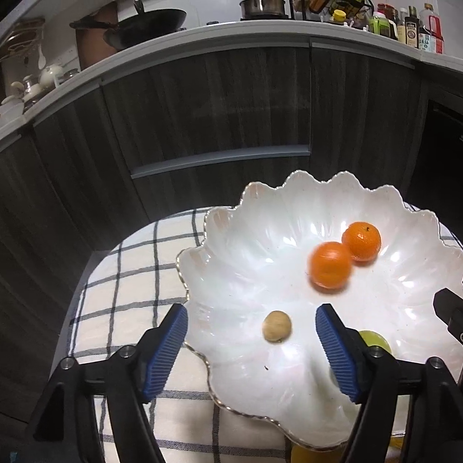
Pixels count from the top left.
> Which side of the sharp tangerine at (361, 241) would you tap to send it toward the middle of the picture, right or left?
Right.
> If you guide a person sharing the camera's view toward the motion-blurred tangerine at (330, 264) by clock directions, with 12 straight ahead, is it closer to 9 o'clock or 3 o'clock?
3 o'clock.
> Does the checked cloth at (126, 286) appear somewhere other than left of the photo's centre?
No.
